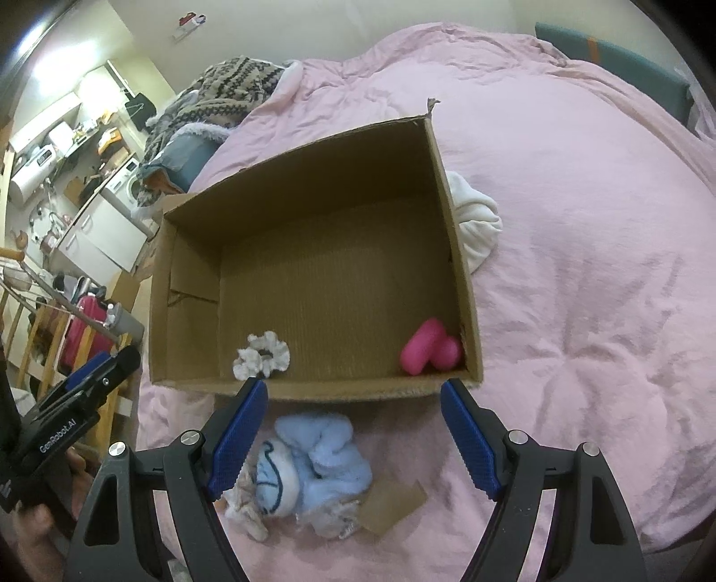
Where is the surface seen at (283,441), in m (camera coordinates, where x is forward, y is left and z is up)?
(0.189, 0.055, -0.101)

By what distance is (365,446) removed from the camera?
20.3 centimetres

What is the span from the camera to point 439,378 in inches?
6.78

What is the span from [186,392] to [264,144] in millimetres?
619

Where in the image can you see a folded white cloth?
[477, 224]

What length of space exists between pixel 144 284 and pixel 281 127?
6.040 feet

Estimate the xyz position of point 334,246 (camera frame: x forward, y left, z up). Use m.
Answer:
(0.281, 0.022, 0.066)

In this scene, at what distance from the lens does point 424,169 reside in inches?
8.44

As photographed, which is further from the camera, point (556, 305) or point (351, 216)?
point (351, 216)

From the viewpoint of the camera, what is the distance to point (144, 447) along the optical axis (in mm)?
287

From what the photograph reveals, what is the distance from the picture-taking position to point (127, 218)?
194.1 cm

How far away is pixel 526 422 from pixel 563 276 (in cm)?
15.0

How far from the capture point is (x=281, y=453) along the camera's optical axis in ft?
0.599

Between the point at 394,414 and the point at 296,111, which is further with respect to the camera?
the point at 296,111

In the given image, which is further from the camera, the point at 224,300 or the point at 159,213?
the point at 159,213

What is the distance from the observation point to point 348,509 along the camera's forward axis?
0.527ft

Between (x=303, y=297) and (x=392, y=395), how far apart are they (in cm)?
16.9

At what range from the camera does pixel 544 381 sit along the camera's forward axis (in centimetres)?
18.0
